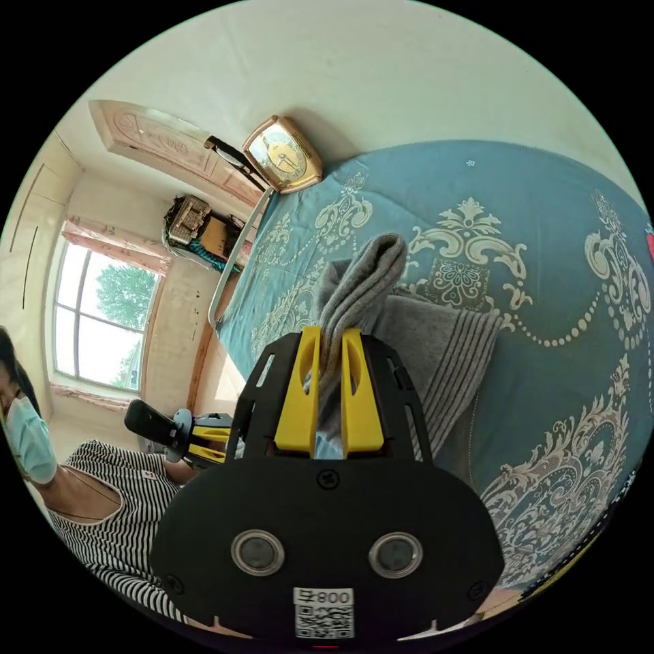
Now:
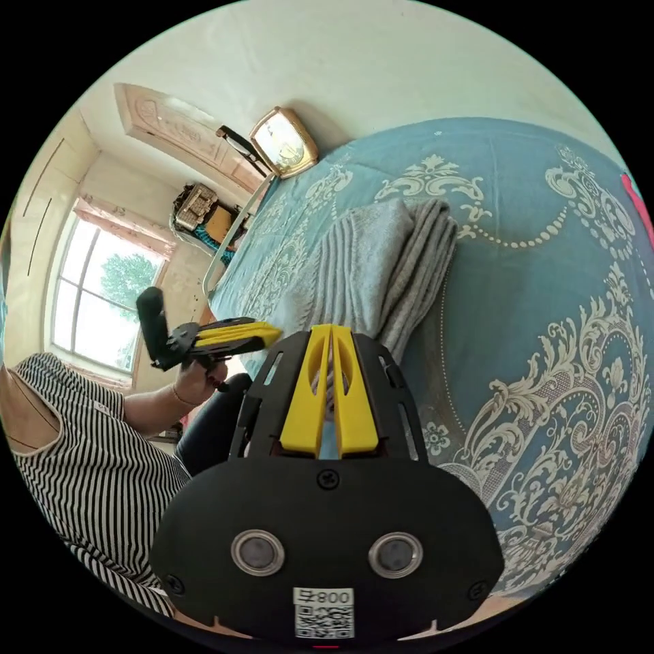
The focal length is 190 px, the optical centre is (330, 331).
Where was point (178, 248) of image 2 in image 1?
[174, 263]
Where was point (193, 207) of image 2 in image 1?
[186, 221]
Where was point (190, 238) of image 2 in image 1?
[185, 253]
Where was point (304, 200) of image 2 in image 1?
[315, 230]
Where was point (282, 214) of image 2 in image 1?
[289, 243]
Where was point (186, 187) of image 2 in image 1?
[176, 200]
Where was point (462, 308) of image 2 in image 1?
[492, 408]
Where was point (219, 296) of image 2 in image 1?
[228, 330]
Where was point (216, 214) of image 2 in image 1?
[210, 225]
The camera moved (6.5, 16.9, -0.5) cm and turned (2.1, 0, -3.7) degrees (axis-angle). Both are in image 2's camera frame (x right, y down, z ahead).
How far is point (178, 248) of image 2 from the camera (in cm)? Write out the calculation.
In image 1: (174, 263)
Lens distortion: too large to triangulate
Depth ≈ 212.8 cm
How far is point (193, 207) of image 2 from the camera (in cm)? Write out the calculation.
In image 1: (186, 221)
Lens distortion: too large to triangulate
Depth ≈ 153.0 cm
